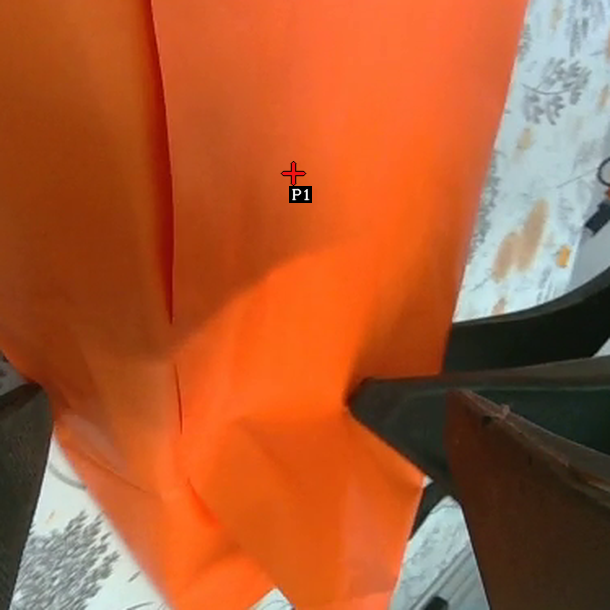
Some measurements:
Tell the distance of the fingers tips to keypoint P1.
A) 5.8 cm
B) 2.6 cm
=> A
